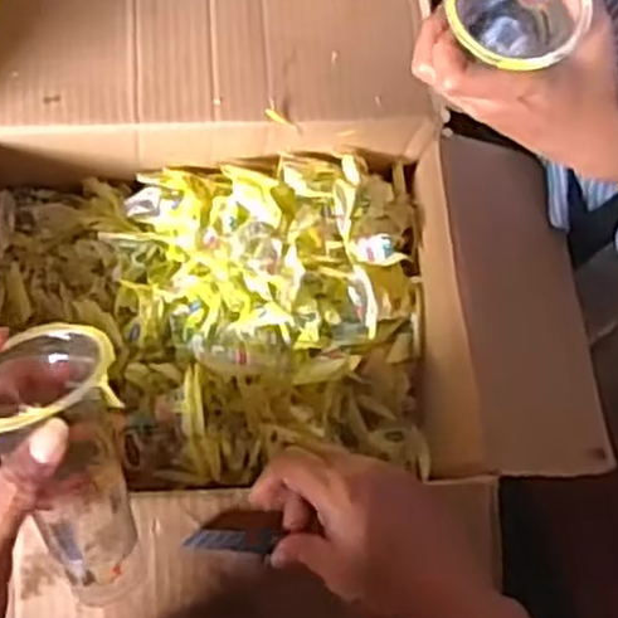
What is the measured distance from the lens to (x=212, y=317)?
65.3 cm

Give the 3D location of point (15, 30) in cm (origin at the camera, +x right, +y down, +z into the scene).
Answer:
(-20.7, -19.5, 61.2)

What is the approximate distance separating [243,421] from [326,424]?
60mm

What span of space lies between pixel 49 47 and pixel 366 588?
39.9 cm

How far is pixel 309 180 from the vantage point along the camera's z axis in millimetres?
677

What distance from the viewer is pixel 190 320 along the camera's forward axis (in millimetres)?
669

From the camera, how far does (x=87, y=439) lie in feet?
1.45

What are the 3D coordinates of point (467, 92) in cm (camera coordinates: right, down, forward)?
(8.0, -11.1, 47.4)

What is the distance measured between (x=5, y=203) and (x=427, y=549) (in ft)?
1.31

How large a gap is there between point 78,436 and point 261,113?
11.15 inches

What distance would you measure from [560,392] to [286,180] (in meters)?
0.24

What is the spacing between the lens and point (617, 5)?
21.19 inches

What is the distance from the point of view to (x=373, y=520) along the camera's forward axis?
0.50 meters

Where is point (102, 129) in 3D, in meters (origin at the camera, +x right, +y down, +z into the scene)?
(-0.144, -0.125, 0.621)

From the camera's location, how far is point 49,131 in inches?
24.20

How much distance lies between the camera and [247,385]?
662 mm

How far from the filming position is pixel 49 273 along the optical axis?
68.9cm

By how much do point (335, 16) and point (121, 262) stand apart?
23.7 centimetres
